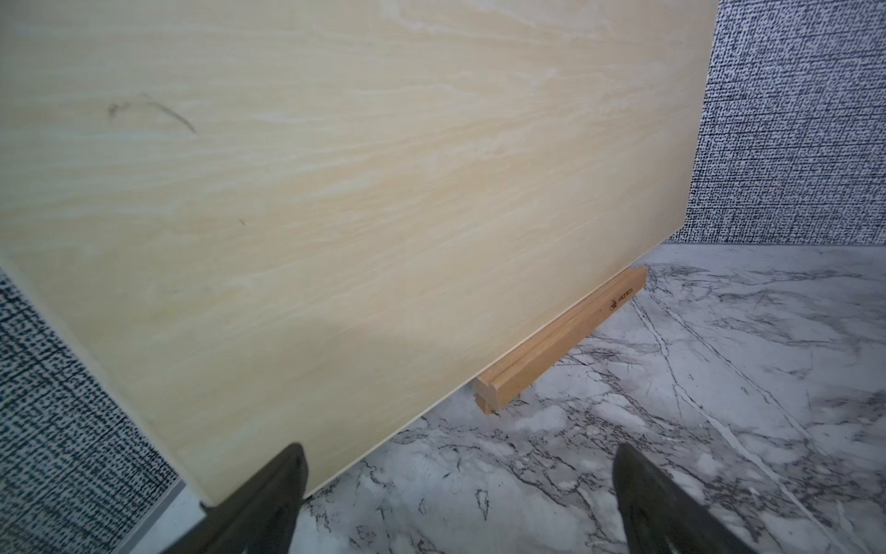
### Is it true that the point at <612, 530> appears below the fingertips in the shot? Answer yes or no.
Yes.

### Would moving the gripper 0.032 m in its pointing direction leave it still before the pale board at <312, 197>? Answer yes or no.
Yes.

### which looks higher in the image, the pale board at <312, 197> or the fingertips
The pale board at <312, 197>.

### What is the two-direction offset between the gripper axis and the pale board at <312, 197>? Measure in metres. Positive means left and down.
0.052, -0.063

